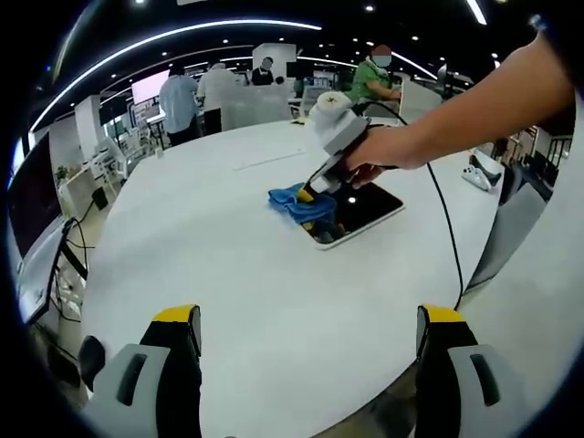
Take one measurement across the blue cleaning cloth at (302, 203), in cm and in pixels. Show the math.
Real span: about 12.4 cm
Endpoints: (272, 206), (335, 200)
Apparent span = sqrt((335 - 272)^2 + (206 - 200)^2) = 63 px
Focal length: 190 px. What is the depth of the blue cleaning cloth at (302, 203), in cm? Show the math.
Distance = focal length * real span / apparent span = 190 * 12.4 / 63 = 37.4 cm
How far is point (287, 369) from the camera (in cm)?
16.5
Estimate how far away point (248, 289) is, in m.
0.244
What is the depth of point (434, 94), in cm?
101.7
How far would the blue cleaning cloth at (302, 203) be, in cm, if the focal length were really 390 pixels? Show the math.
Distance = focal length * real span / apparent span = 390 * 12.4 / 63 = 76.8 cm
